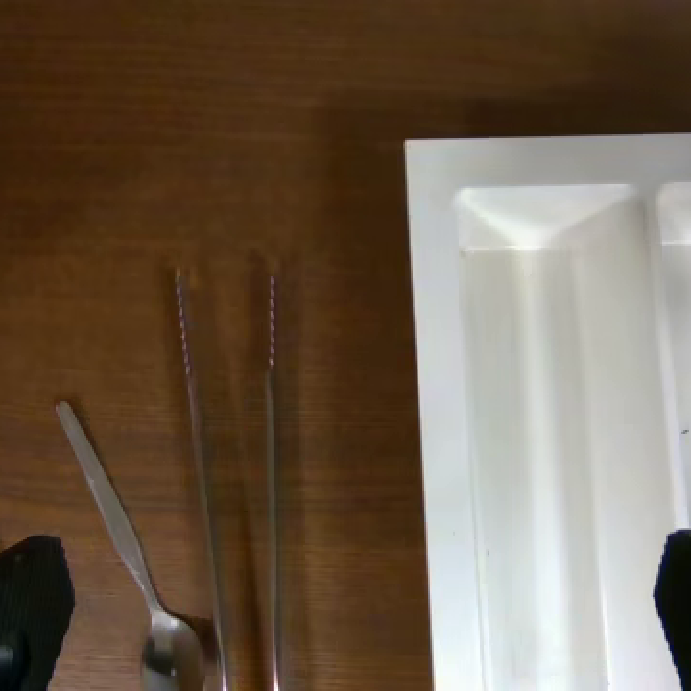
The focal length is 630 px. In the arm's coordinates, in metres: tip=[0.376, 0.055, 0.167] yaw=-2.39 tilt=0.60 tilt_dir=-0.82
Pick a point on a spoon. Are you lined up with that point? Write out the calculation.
Spoon: at (181, 663)
Going straight down, the gripper lands at: (364, 483)
Error right in the image ≈ -0.075 m
Error up in the image ≈ -0.074 m
Image right, in the arm's axes = (cos(yaw), sin(yaw)) = (cos(-2.39), sin(-2.39)) = (-0.731, -0.683)
Image up, in the arm's axes = (-sin(yaw), cos(yaw)) = (0.683, -0.731)
Move = error right * image right + error up * image up = -0.075 * (-0.731, -0.683) + (-0.074) * (0.683, -0.731) = (0.004, 0.105) m
Target = tip + move = (0.376, 0.055) + (0.004, 0.105) = (0.380, 0.160) m
Length of the move = sqrt(0.004^2 + 0.105^2) = 0.105 m
Lined up (within 0.02 m)? 0.105 >= 0.02, so no
